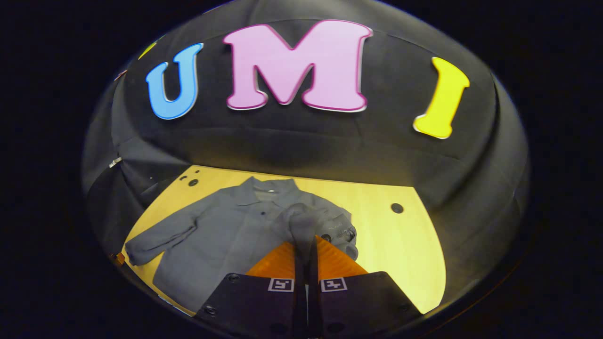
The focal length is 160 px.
Prompt: Estimate the distance that separates the bench at column 405, row 249 and the surface at column 400, row 218. Tell me briefly.
Response: About 0.108 m apart.

Prompt: I need to know: is the bench at column 405, row 249 over 0.1 m from the camera? Write 1 for yes and 0 for no.
Response: 1

Prompt: From where the camera is, is the surface at column 224, row 173 the more distant one compared to the surface at column 361, row 196? Write 1 for yes and 0 for no.
Response: 1

Prompt: Is it the surface at column 218, row 144 or the surface at column 209, row 163 that's farther from the camera? Answer in a sentence.
Response: The more distant is the surface at column 209, row 163.

Prompt: What depth would a depth sensor at the camera report for the surface at column 362, row 200? Tell me briefly.
Response: Estimated at 0.401 m.

Prompt: How far away from the viewer does the surface at column 202, row 83 sit? Tell me briefly.
Response: About 0.236 m.

Prompt: What's the camera depth reading for the surface at column 400, row 218? Tell me briefly.
Response: 0.330 m, roughly.

